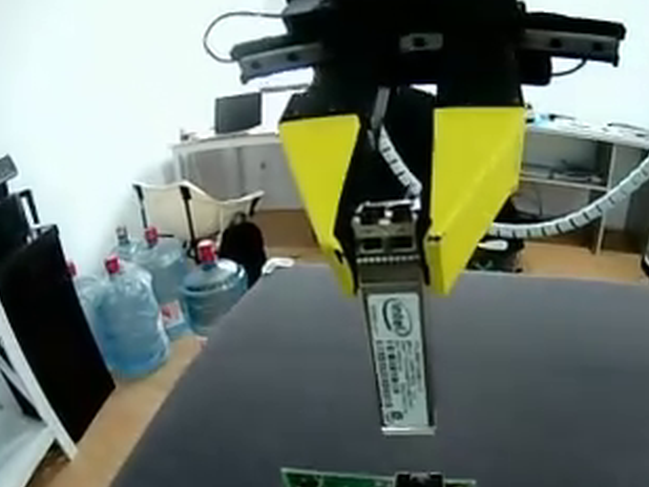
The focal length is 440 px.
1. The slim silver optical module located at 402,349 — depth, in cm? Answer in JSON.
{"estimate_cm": 10.0}
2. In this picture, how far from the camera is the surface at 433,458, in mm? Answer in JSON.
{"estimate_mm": 294}
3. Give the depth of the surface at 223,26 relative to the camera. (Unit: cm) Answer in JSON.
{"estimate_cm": 291.3}
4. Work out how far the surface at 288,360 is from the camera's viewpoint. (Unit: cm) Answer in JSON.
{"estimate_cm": 43.8}
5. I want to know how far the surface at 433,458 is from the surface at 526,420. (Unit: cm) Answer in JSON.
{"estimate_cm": 8.8}
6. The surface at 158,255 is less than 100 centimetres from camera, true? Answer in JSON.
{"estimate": false}
